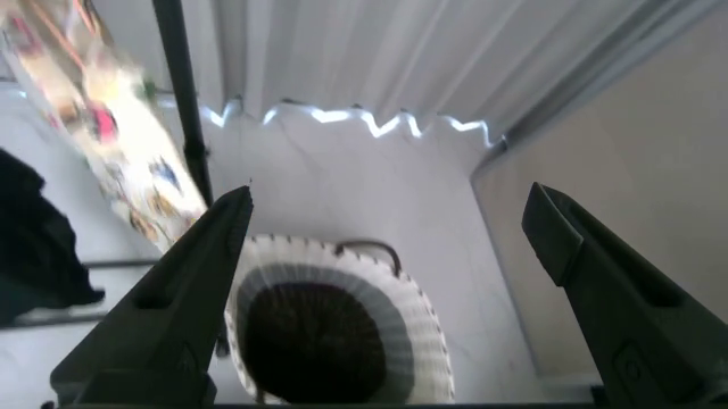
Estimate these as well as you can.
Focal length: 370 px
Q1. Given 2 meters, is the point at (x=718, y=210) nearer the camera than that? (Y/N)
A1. Y

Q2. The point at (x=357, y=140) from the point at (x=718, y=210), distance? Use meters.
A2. 1.071

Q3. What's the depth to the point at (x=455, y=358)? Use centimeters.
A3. 119.7

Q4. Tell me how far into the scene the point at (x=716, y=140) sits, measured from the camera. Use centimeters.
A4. 82.7

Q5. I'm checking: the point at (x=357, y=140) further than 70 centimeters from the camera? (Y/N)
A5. Y

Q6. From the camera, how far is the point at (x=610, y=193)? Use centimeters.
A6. 103.3

